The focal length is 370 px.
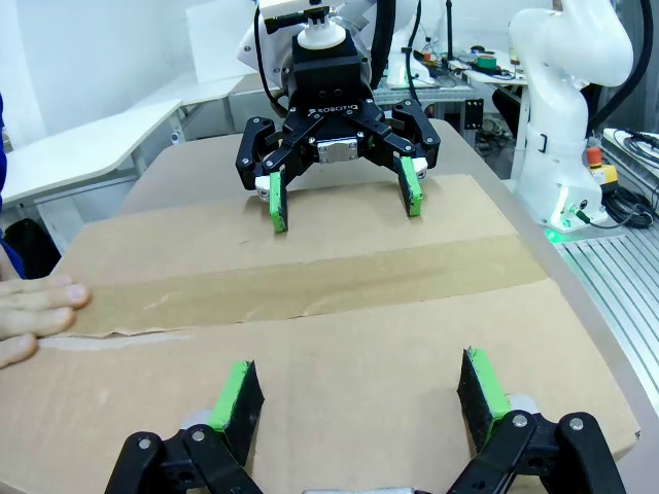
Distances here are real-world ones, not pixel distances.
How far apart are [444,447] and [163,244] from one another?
228 mm

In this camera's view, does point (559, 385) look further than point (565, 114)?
No

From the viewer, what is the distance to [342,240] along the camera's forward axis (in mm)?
243

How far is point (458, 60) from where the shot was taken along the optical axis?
68.93 inches

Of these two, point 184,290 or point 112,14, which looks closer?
point 184,290

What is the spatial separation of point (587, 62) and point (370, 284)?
1.713 feet

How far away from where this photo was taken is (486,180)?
494 mm

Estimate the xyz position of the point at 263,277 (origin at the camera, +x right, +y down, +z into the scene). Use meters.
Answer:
(-0.040, 0.015, 0.222)

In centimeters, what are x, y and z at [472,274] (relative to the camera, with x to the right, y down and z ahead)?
(8.2, 1.3, 20.5)

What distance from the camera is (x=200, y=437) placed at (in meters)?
0.09

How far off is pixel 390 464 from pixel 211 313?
0.415ft

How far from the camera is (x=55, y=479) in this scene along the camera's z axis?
0.11 meters

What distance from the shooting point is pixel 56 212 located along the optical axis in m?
1.34

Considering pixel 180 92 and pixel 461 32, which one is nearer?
pixel 180 92

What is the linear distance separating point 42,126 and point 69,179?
3.108 feet

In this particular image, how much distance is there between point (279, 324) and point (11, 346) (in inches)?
7.29

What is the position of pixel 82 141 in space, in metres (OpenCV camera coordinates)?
(-0.733, -0.331, 0.907)

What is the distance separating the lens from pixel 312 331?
0.18 metres

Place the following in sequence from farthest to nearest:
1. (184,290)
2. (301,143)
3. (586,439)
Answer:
(301,143) > (184,290) > (586,439)

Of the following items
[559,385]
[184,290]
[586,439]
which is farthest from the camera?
[184,290]

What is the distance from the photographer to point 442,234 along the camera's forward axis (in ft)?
0.78

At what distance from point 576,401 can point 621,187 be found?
82.1 centimetres

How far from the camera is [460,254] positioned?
0.720 ft
